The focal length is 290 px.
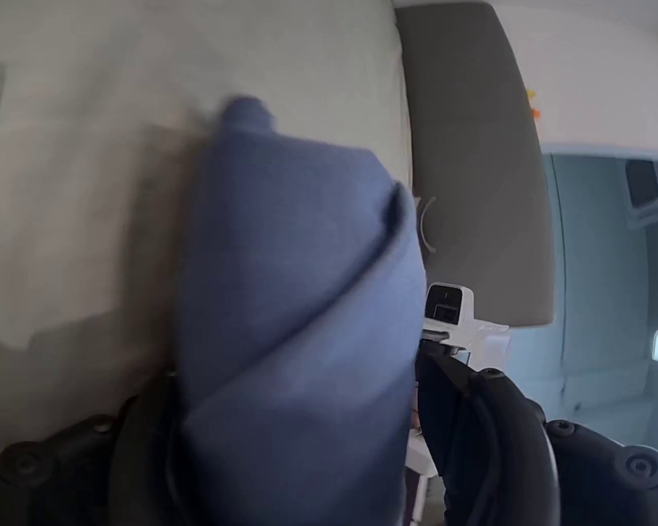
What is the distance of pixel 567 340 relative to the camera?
3007 millimetres

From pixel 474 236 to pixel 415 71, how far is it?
2.294 feet

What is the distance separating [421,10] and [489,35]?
35.1 centimetres

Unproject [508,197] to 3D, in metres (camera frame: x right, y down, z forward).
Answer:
(0.589, -0.201, 0.816)

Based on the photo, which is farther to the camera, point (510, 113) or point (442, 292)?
point (510, 113)

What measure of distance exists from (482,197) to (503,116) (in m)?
0.334

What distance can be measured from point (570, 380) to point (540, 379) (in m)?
0.506

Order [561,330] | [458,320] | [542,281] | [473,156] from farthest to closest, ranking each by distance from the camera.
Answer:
[561,330]
[473,156]
[542,281]
[458,320]

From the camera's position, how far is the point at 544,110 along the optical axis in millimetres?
828

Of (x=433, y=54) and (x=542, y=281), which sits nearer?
(x=542, y=281)

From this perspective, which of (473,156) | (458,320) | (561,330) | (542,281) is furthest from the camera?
(561,330)

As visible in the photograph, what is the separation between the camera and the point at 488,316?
81.9cm

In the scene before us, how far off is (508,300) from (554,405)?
152.78 inches

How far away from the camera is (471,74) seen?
0.872 metres

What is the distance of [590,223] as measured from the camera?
2.977m

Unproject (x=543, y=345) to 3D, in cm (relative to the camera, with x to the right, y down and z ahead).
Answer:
(286.3, 120.7, 313.9)

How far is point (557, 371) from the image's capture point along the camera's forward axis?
3.012 meters

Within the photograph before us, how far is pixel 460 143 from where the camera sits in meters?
0.880

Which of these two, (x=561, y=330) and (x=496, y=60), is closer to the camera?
(x=496, y=60)

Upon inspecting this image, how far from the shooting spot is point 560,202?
10.403 feet

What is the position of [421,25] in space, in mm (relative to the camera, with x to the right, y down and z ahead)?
(412, -1050, 952)

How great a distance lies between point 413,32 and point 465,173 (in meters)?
0.718

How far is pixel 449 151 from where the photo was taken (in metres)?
0.892
